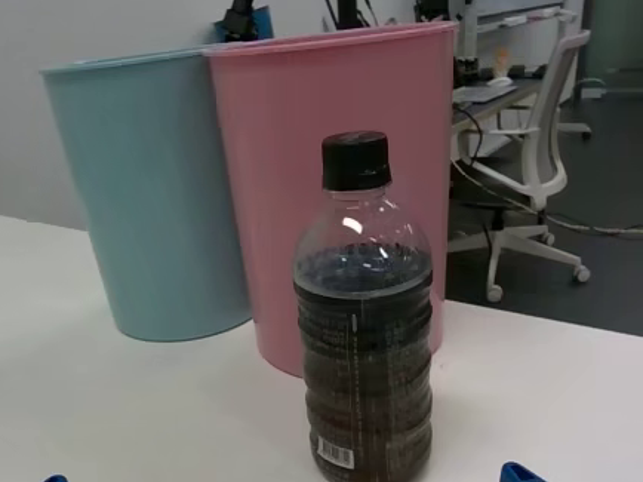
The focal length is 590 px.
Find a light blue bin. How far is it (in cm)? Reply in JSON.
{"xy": [147, 193], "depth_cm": 43.4}
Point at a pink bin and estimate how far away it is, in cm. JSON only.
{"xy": [276, 169], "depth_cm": 35.3}
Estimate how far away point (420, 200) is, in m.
0.364
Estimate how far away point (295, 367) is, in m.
0.422
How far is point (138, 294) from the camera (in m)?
0.481
